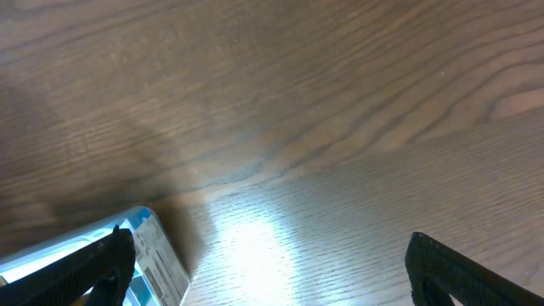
distance the spot at pixel [180, 139] and the wood-grain table at [297, 102]
No need to be exact.

About 12 cm

Judging from the image, how far is the spot at pixel [529, 205] from the spot at pixel [433, 92]? No need to be exact.

About 15 cm

What's the range from the camera to the spot at pixel [281, 230]? No need to be exact.

About 29 cm

What's the depth to the spot at pixel [180, 139]? No need to be exact.

About 28 cm

